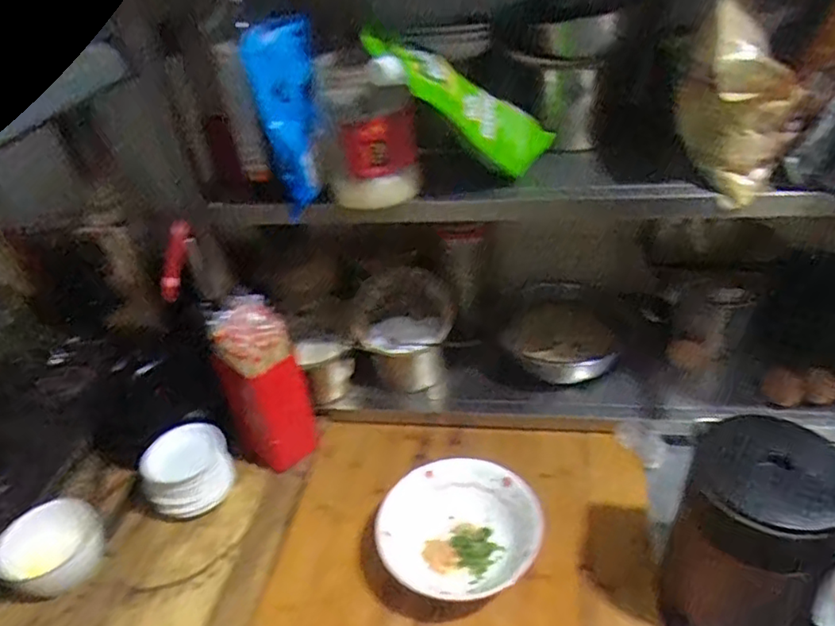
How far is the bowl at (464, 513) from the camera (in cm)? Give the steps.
Endpoints: (373, 530), (544, 530)
Real size: about 19.8 cm
Size in pixels = 544 - 373 = 171 px
Focal length: about 630 px
Distance from the camera = focal length * real size / size in pixels = 630 * 19.8 / 171 = 72.9 cm
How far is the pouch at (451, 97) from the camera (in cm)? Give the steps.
Endpoints: (363, 29), (533, 163)
Real size: about 22.6 cm
Size in pixels = sqrt((533 - 363)^2 + (163 - 29)^2) = 216 px
Distance from the camera = focal length * real size / size in pixels = 630 * 22.6 / 216 = 65.9 cm
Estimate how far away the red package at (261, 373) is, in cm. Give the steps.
Endpoints: (229, 297), (290, 469)
Real size: about 23.9 cm
Size in pixels = sqrt((290 - 229)^2 + (469 - 297)^2) = 182 px
Distance from the camera = focal length * real size / size in pixels = 630 * 23.9 / 182 = 82.7 cm
